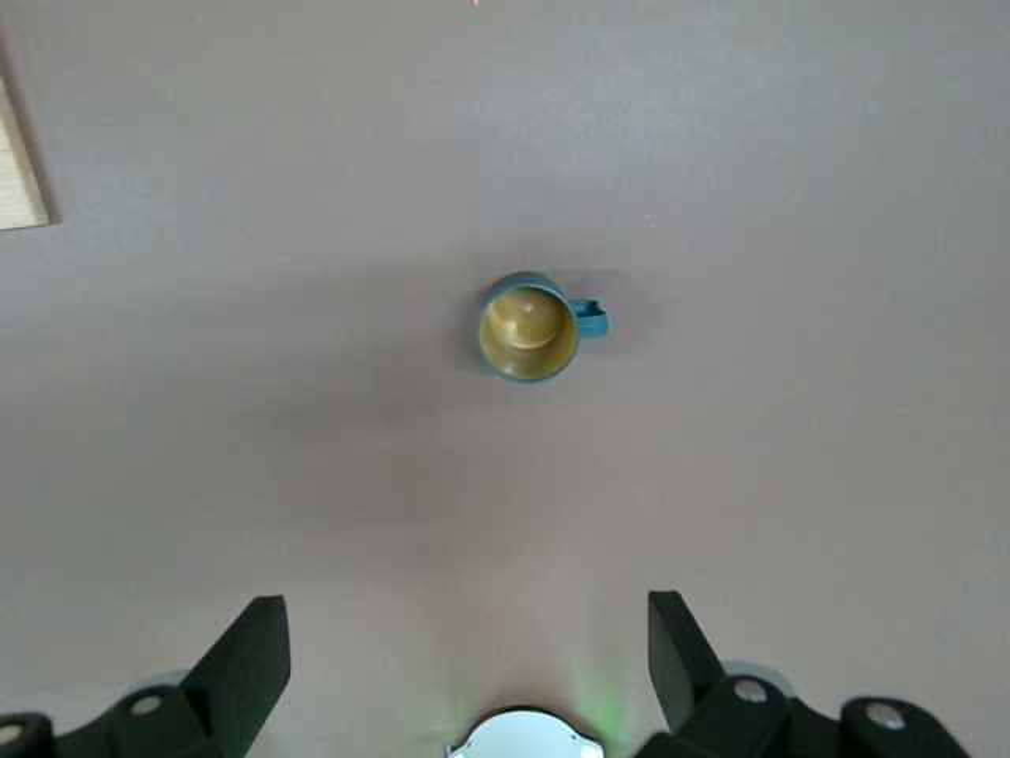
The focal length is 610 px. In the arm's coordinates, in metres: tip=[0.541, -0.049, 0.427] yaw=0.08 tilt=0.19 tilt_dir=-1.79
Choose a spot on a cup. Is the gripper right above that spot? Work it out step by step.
Cup: pixel (531, 327)
Going straight down, the gripper lands at: (517, 312)
Offset right in the image ≈ 0.012 m
Offset up in the image ≈ -0.014 m
Image right, in the arm's axes = (cos(yaw), sin(yaw)) = (cos(0.08), sin(0.08)) = (0.997, 0.080)
Image up, in the arm's axes = (-sin(yaw), cos(yaw)) = (-0.080, 0.997)
Move = offset right · image right + offset up · image up = 0.012 · (0.997, 0.080) + (-0.014) · (-0.080, 0.997) = (0.013, -0.013) m
New position = tip + move = (0.541, -0.049) + (0.013, -0.013) = (0.554, -0.062) m
Length of the move = √(0.013² + (-0.013)²) = 0.018 m
Lined up (within 0.02 m)? 0.018 < 0.02, so yes
